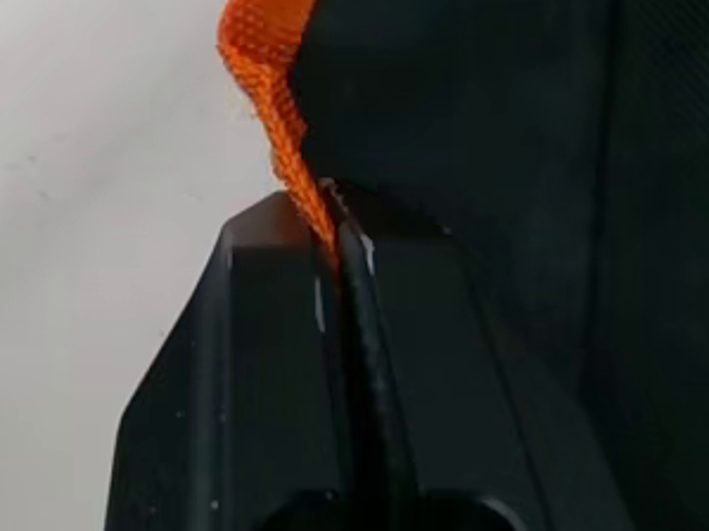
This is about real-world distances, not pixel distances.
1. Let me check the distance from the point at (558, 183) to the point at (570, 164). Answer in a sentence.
A string stretched from the point at (558, 183) to the point at (570, 164) would measure 0.003 m.
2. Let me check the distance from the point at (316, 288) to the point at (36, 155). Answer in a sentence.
A string stretched from the point at (316, 288) to the point at (36, 155) would measure 0.129 m.
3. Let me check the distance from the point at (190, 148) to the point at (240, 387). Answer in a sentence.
A string stretched from the point at (190, 148) to the point at (240, 387) would measure 0.108 m.
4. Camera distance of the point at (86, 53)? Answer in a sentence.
Seen from the camera, the point at (86, 53) lies at a depth of 0.187 m.
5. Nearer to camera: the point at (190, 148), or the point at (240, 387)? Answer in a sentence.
Measured from the camera, the closer of the point at (190, 148) and the point at (240, 387) is the point at (240, 387).
